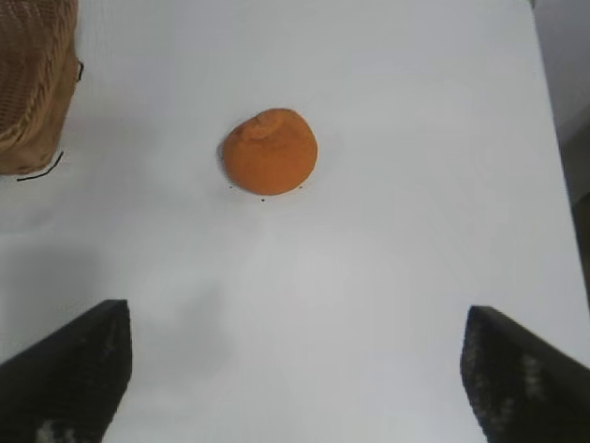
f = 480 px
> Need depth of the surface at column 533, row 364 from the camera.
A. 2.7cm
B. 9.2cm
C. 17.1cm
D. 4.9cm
B
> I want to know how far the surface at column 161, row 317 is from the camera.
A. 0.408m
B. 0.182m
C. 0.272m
A
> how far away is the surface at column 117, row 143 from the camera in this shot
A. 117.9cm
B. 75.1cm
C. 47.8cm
C
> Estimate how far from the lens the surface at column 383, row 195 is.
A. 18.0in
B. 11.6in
A
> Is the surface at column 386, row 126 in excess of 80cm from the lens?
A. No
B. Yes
A
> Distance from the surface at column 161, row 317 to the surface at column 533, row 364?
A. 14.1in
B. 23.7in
A
